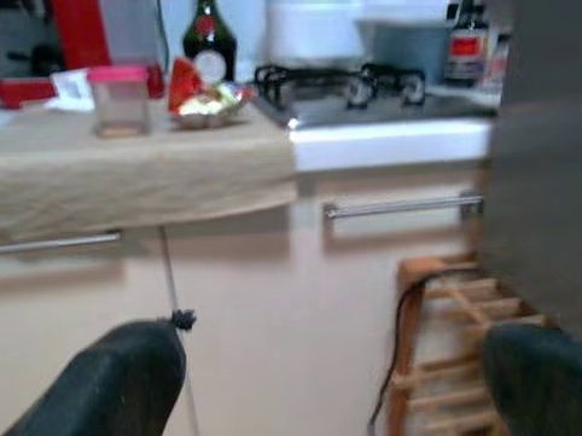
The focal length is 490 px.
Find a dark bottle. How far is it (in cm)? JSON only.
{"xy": [210, 47], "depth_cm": 88.1}
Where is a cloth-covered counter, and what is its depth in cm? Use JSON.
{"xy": [121, 163], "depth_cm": 50.6}
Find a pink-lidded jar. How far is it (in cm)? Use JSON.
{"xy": [121, 99], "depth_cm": 54.0}
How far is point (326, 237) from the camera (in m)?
0.613
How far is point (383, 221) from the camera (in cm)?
61.6
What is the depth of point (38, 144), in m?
0.540
